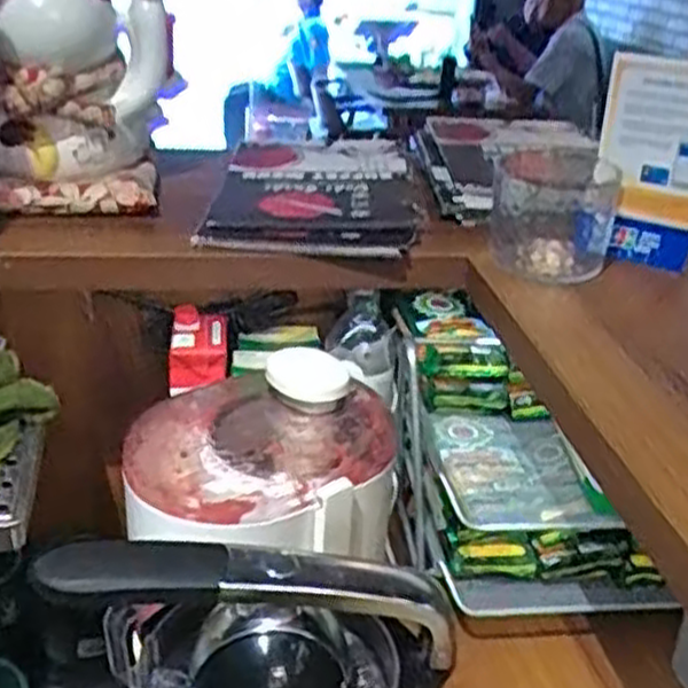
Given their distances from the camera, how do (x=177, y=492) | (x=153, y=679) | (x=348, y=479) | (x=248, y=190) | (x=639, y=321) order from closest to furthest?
(x=153, y=679) < (x=177, y=492) < (x=639, y=321) < (x=348, y=479) < (x=248, y=190)

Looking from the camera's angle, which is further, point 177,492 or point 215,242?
point 215,242

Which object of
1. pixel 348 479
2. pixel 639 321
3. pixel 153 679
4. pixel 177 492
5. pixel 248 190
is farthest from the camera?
pixel 248 190

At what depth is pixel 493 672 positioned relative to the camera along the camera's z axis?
824mm

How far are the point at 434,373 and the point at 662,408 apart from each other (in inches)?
13.21

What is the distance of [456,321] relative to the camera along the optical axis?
990 mm

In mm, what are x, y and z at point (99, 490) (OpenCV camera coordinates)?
(-312, 187, 1151)

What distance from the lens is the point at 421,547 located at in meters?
0.88

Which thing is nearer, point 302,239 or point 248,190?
point 302,239

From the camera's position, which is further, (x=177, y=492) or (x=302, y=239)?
(x=302, y=239)

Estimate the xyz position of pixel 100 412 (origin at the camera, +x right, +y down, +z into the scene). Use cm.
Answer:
(-28.9, 8.1, 107.2)

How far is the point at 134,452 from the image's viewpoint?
2.320 ft

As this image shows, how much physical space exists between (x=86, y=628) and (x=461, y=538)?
1.593ft

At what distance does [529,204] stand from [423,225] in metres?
0.12

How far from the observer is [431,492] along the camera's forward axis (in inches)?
33.69

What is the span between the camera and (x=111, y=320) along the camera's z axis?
103.8 cm

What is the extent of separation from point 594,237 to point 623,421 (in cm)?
27.7

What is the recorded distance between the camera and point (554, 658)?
0.84 m

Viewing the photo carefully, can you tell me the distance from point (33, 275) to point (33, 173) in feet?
0.44

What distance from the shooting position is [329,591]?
502 millimetres

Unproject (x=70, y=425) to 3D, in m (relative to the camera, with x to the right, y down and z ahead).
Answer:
(-0.324, 0.097, 1.070)

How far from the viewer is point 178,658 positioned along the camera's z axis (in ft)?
1.81

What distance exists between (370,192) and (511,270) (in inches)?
8.14
